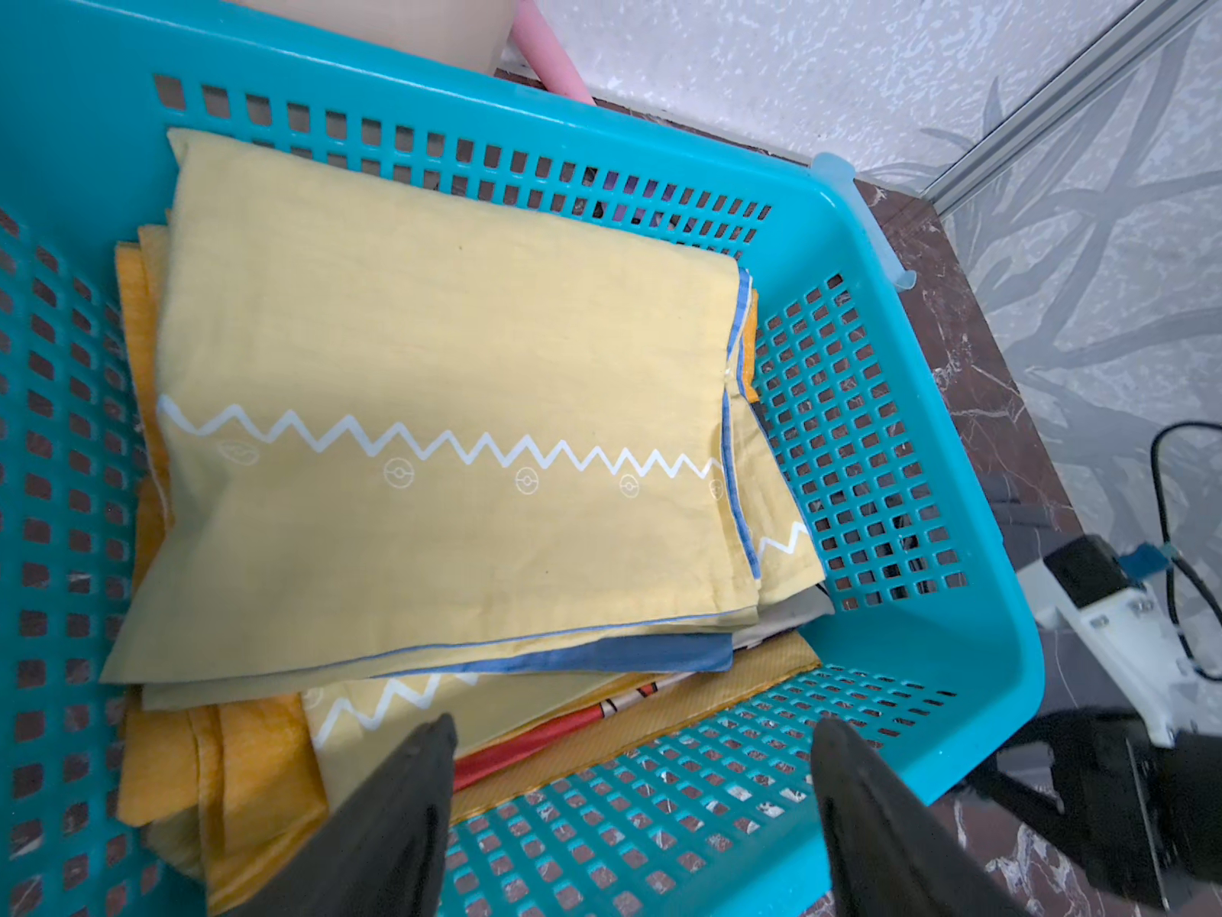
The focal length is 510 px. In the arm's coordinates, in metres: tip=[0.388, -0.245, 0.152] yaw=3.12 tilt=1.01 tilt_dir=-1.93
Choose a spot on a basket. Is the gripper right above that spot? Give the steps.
Basket: pixel (45, 90)
Spot straight below the gripper: (481, 734)
Gap right in the picture ≈ -0.151 m
Gap up in the picture ≈ 0.148 m
Picture right, in the arm's axes = (cos(yaw), sin(yaw)) = (cos(3.12), sin(3.12)) = (-1.000, 0.022)
Picture up, in the arm's axes = (-sin(yaw), cos(yaw)) = (-0.022, -1.000)
Move = gap right · picture right + gap up · picture up = -0.151 · (-1.000, 0.022) + 0.148 · (-0.022, -1.000) = (0.148, -0.151) m
Target = tip + move = (0.388, -0.245) + (0.148, -0.151) = (0.536, -0.396) m
Distance to move = √(0.148² + (-0.151)²) = 0.211 m
Lined up (within 0.02 m)? 0.211 ≥ 0.02, so no
